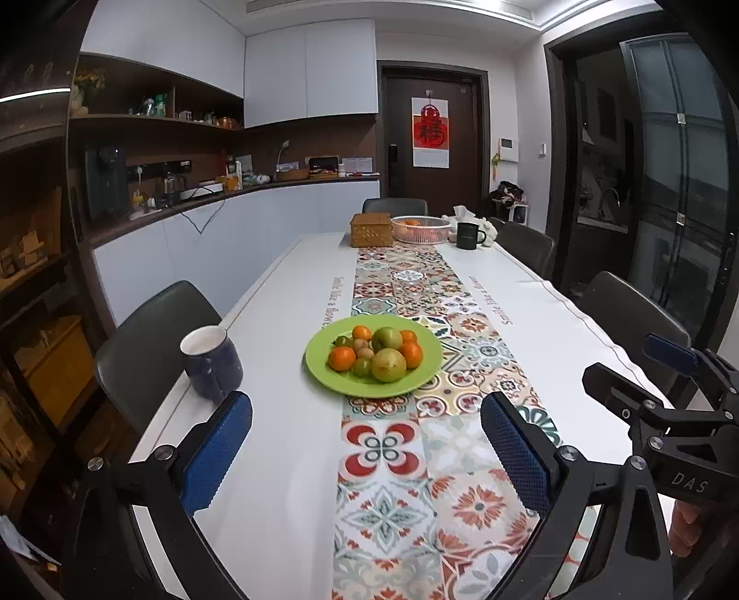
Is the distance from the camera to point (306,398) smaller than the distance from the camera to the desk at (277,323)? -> Yep
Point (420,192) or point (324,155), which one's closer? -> Closer: point (324,155)
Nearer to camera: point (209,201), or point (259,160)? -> The closer one is point (209,201).
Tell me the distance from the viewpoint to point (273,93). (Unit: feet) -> 5.1 feet from the camera.
